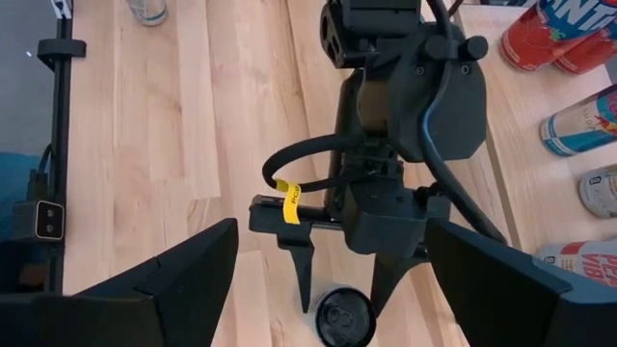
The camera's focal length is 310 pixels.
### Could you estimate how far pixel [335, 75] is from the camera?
Maybe 51.2 cm.

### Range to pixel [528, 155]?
The depth is 35.2 cm.

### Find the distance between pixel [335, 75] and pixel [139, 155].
Approximately 32.2 cm.

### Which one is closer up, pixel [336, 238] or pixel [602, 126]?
Pixel [602, 126] is nearer.

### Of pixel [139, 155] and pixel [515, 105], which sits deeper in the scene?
That's pixel [139, 155].

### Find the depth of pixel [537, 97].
Roughly 37.6 cm.

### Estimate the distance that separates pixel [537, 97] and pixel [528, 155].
Roughly 8.1 cm in a straight line.

